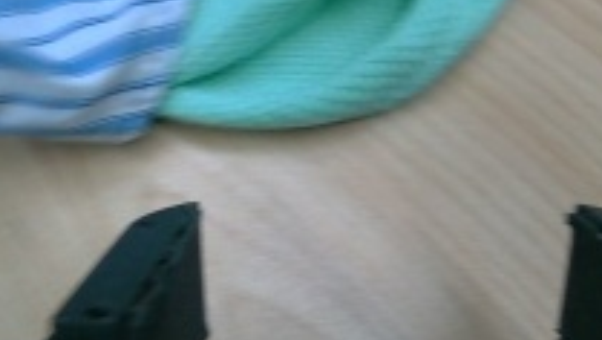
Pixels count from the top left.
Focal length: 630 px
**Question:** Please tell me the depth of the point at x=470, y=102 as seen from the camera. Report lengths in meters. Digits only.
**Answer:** 0.144

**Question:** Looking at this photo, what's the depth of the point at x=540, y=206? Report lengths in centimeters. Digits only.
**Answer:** 13.4

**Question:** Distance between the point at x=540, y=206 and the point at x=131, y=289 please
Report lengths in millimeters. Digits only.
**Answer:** 95

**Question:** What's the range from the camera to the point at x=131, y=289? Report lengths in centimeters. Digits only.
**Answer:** 7.2

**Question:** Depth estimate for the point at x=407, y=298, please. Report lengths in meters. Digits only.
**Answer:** 0.123

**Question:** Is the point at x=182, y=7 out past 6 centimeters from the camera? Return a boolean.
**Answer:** true

